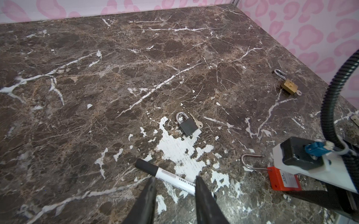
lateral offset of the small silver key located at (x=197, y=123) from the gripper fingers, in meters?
Something like 0.054 m to the right.
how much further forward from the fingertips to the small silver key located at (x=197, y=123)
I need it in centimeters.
17.7 cm more.
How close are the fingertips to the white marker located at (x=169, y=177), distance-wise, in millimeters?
It's 120 mm.
